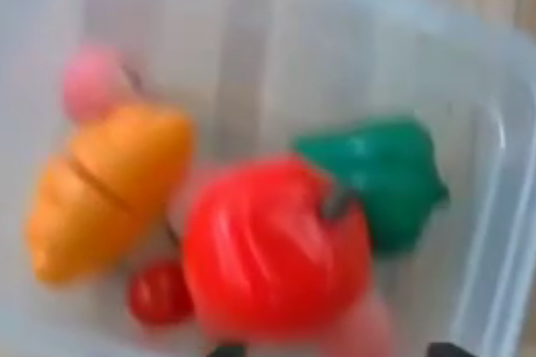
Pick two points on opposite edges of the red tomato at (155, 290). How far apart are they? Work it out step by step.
Real span ≈ 2.3 cm
Edge pixels: (148, 264), (166, 325)
Span in pixels = √((166 - 148)² + (325 - 264)²) = 64 px
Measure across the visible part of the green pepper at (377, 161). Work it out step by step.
Real span ≈ 4.4 cm
Edge pixels: (350, 126), (426, 224)
Span in pixels = √((426 - 350)² + (224 - 126)²) = 124 px
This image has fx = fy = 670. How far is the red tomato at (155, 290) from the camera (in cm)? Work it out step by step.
Distance from the camera = focal length · real span / span in pixels = 670 · 2.3 / 64 = 24.1 cm
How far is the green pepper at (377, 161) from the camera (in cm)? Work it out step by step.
Distance from the camera = focal length · real span / span in pixels = 670 · 4.4 / 124 = 23.8 cm
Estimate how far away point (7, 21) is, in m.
0.259
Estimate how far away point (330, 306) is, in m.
0.207
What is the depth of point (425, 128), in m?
0.243
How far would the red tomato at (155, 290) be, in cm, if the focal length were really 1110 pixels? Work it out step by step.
Distance from the camera = focal length · real span / span in pixels = 1110 · 2.3 / 64 = 39.9 cm
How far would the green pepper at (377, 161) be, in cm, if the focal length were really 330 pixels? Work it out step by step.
Distance from the camera = focal length · real span / span in pixels = 330 · 4.4 / 124 = 11.7 cm
